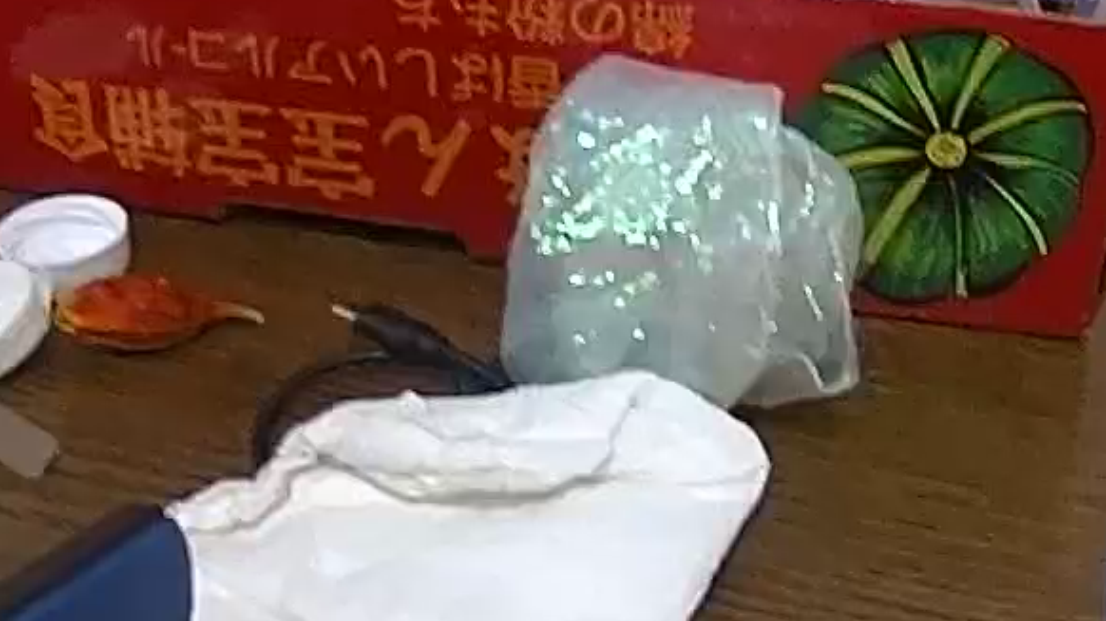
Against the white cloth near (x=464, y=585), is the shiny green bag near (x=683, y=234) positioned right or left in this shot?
Right.

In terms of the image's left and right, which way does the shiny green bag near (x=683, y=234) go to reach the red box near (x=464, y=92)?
Left.

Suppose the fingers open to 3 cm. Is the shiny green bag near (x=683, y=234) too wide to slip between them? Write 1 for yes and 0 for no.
1

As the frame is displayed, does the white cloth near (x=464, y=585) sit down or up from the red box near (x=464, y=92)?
Down.

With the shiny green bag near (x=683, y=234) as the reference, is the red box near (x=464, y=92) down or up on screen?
Up.

